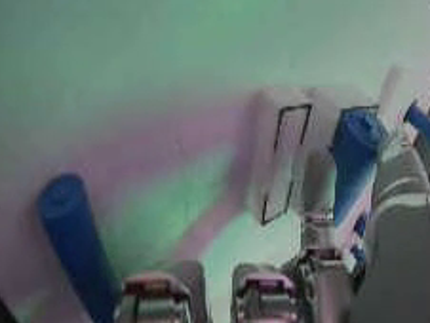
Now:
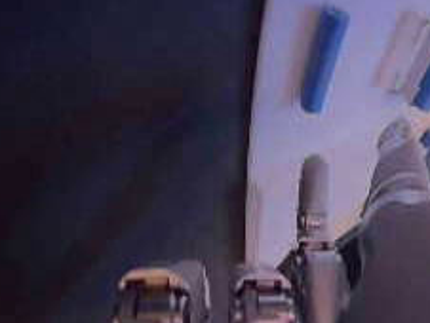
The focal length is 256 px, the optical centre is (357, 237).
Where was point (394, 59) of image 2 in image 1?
[259, 178]
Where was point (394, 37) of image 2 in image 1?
[247, 146]
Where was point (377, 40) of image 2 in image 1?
[212, 167]
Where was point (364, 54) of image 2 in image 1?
[194, 196]
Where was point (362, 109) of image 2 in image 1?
[235, 252]
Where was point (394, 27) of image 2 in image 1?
[240, 133]
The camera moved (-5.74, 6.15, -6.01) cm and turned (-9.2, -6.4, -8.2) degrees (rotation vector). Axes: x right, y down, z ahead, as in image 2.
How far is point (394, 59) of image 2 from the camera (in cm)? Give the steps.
Match in image 1: (259, 178)
Lens distortion: too large to triangulate
Depth ≈ 17.6 cm
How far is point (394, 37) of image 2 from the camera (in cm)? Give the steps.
Match in image 1: (247, 146)
Lens distortion: too large to triangulate
Depth ≈ 16.2 cm
